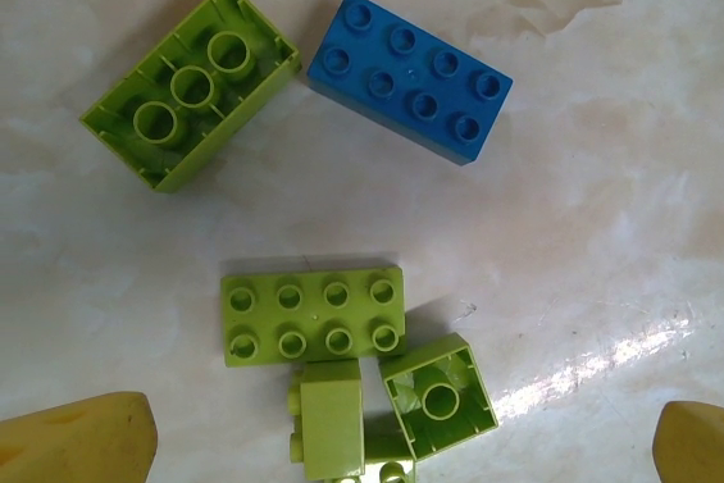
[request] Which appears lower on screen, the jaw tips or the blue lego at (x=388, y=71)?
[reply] In the photo, the jaw tips appear lower than the blue lego at (x=388, y=71).
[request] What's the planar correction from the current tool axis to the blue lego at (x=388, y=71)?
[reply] Shift it 0.6 cm to the left and 4.9 cm up.
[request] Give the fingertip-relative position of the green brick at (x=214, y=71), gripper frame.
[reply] It needs 6.2 cm to the left, 4.9 cm up and 10.0 cm forward.
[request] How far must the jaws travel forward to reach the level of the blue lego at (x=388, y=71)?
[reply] 10.2 cm from the fingertips.
